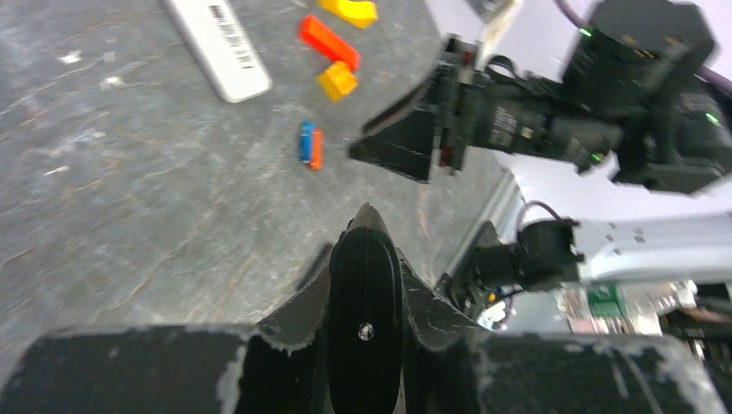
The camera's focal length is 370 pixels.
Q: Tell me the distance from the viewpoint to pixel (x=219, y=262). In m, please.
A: ~0.278 m
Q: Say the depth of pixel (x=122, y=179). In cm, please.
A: ~24.2 cm
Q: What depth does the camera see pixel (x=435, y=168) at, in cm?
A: ~55.4 cm
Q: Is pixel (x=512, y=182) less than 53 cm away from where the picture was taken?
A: No
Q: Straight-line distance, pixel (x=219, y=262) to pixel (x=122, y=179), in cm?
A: ~8.5 cm
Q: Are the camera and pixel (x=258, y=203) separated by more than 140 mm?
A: Yes
